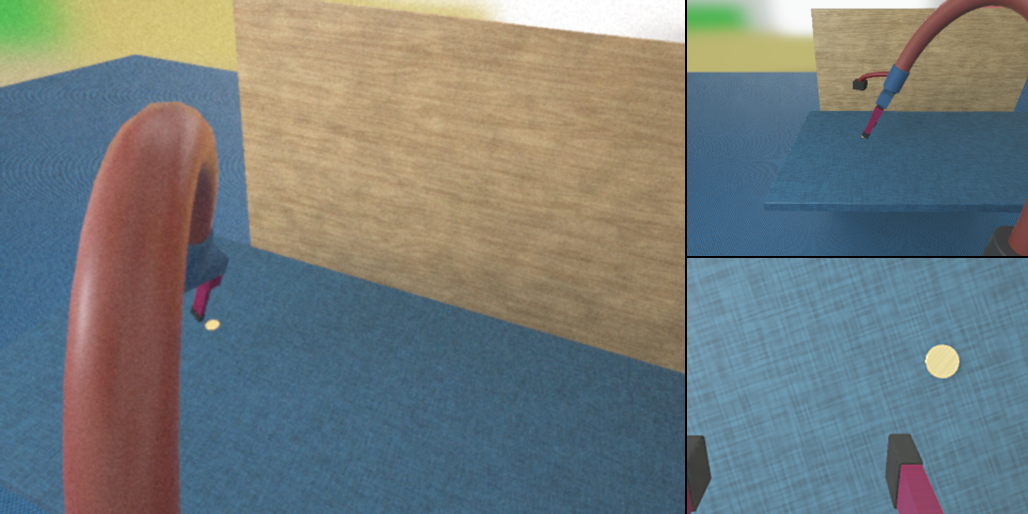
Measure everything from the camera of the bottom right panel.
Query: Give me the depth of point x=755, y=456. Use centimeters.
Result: 20.0 centimeters
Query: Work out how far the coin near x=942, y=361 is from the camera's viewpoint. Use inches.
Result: 8.1 inches
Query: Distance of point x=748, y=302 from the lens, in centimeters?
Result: 19.5 centimeters
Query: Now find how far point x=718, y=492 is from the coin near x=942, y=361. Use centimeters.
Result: 16.4 centimeters
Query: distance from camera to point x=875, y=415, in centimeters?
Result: 20.5 centimeters
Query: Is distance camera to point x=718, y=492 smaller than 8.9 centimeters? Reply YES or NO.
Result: NO
